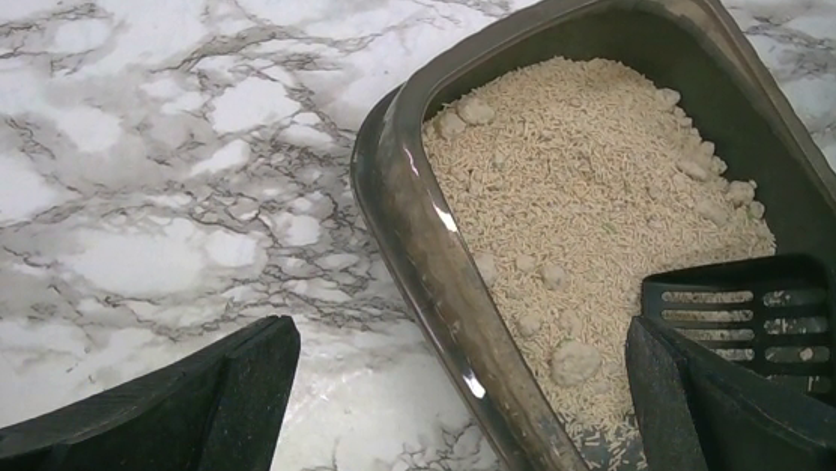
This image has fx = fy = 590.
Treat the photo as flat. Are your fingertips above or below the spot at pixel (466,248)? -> Below.
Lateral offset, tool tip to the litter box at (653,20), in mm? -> 113 millimeters right.
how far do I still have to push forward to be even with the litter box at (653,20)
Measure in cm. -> 27 centimeters.
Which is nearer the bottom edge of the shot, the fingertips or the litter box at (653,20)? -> The fingertips.
